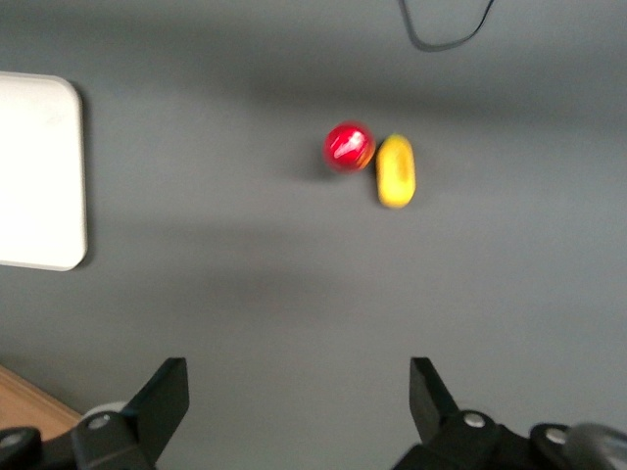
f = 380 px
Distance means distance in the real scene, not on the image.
Input: Point column 178, row 22 is how far from point column 254, row 147?
Output: 183 mm
Input: the depth at point column 178, row 22?
Output: 479 mm
Input: Point column 420, row 294 — depth?
Output: 526 mm
Input: Camera-to-point column 422, row 317 range?
Output: 533 mm
Input: Give the 3D distance separating point column 574, row 171 and point column 420, row 294.
Output: 253 mm
Input: Give me the depth of point column 574, row 171.
Output: 482 mm
Input: Has point column 478, row 263 got more than 670 mm of space between it and the camera? Reply YES or NO.
Output: NO
